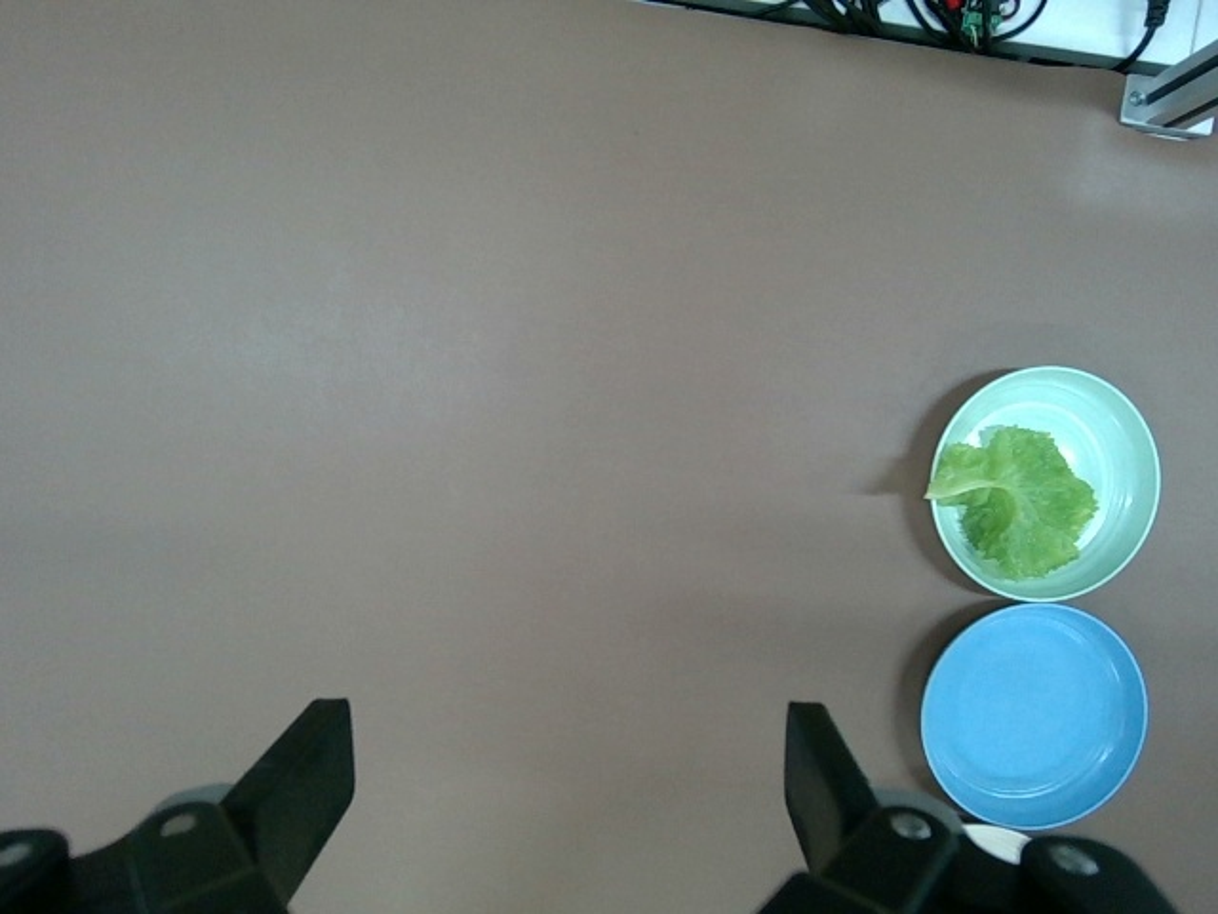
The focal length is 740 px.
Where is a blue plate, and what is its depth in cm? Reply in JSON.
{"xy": [1034, 703], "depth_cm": 64.5}
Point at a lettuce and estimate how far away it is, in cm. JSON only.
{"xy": [1024, 503], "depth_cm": 61.9}
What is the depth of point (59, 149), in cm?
59.5
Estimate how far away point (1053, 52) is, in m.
0.613
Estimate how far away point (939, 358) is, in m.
0.633
